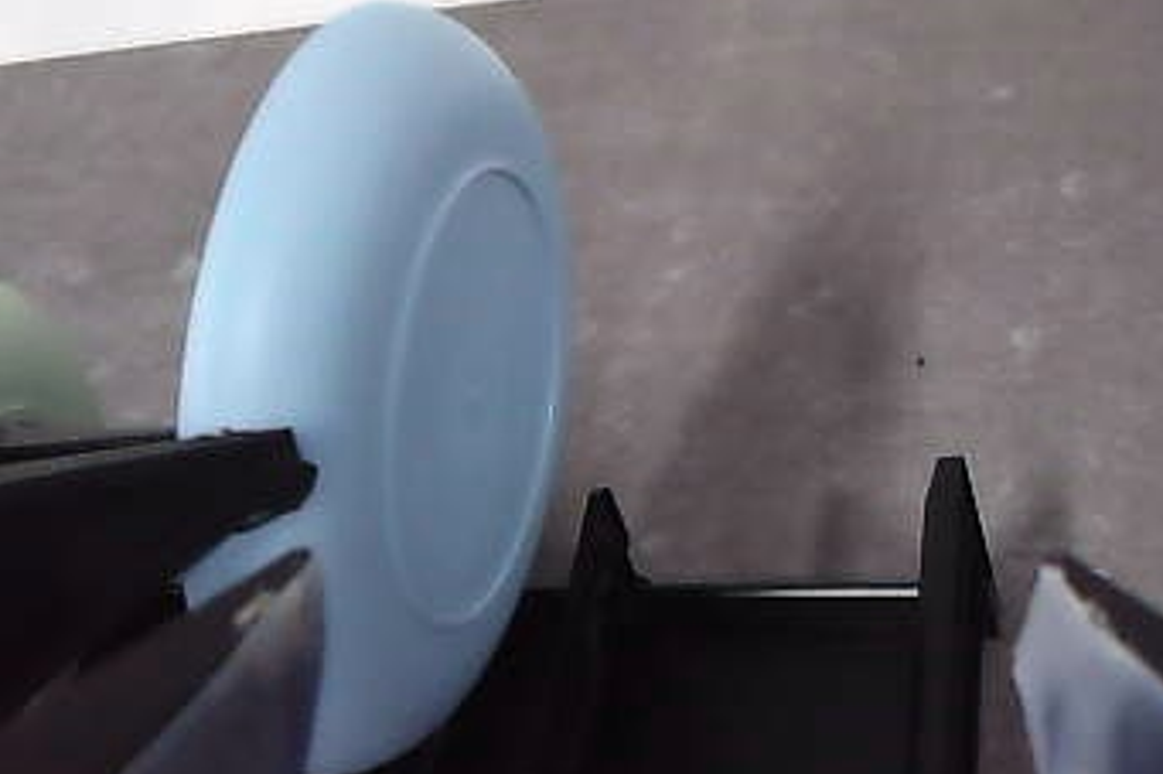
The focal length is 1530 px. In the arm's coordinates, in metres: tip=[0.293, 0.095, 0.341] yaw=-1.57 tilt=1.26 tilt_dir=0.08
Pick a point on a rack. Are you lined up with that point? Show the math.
Rack: at (755, 758)
Where the gripper would land, going straight down: below the picture
Error right in the picture ≈ -0.045 m
Error up in the picture ≈ 0.192 m
Picture right, in the arm's axes = (cos(yaw), sin(yaw)) = (cos(-1.57), sin(-1.57)) = (0.001, -1.000)
Picture up, in the arm's axes = (-sin(yaw), cos(yaw)) = (1.000, 0.001)
Move = error right × picture right + error up × picture up = -0.045 × (0.001, -1.000) + 0.192 × (1.000, 0.001) = (0.192, 0.045) m
Goal = tip + move = (0.293, 0.095) + (0.192, 0.045) = (0.485, 0.140) m
Distance to move = √(0.192² + 0.045²) = 0.197 m
Lined up (within 0.02 m)? 0.197 ≥ 0.02, so no
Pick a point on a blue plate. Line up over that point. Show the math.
Blue plate: at (397, 383)
Where the gripper would land, going straight down: below the picture
Error right in the picture ≈ -0.099 m
Error up in the picture ≈ 0.185 m
Picture right, in the arm's axes = (cos(yaw), sin(yaw)) = (cos(-1.57), sin(-1.57)) = (0.001, -1.000)
Picture up, in the arm's axes = (-sin(yaw), cos(yaw)) = (1.000, 0.001)
Move = error right × picture right + error up × picture up = -0.099 × (0.001, -1.000) + 0.185 × (1.000, 0.001) = (0.185, 0.099) m
Goal = tip + move = (0.293, 0.095) + (0.185, 0.099) = (0.478, 0.194) m
Distance to move = √(0.185² + 0.099²) = 0.210 m
Lined up already (within 0.02 m)? 0.210 ≥ 0.02, so no
